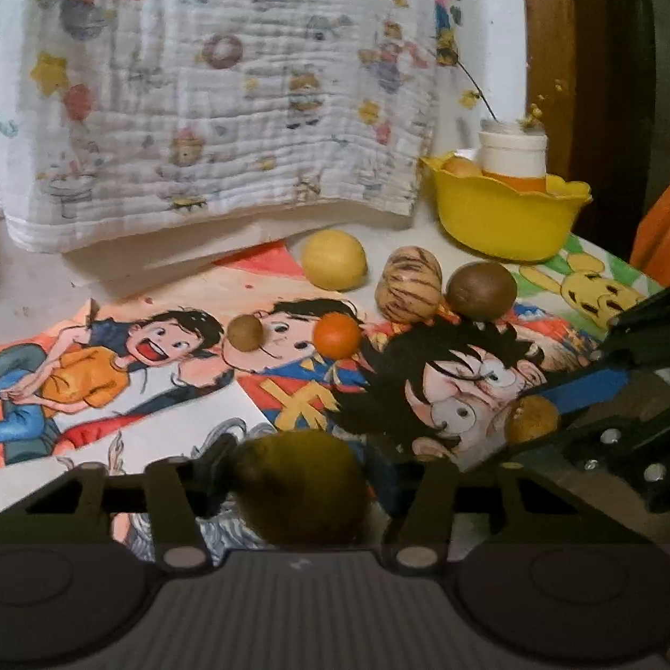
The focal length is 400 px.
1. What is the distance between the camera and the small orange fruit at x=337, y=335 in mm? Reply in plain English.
Approximately 267 millimetres.
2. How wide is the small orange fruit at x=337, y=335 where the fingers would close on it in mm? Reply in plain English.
Around 33 millimetres across.
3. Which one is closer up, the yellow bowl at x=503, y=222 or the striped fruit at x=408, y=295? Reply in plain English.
The striped fruit is the nearer one.
